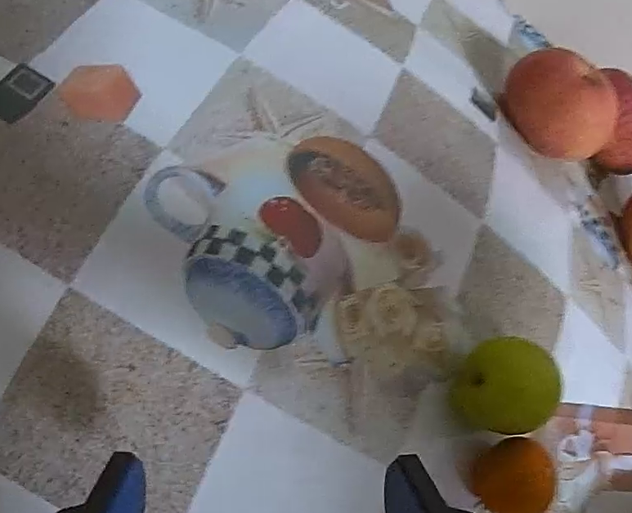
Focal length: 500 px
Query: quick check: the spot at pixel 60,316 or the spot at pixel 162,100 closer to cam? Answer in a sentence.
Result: The spot at pixel 60,316 is closest.
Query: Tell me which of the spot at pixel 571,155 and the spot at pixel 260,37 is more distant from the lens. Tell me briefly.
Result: The spot at pixel 571,155, by depth.
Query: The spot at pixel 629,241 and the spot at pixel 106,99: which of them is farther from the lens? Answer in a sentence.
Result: It's the spot at pixel 629,241.
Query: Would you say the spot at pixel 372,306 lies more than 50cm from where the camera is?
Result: No
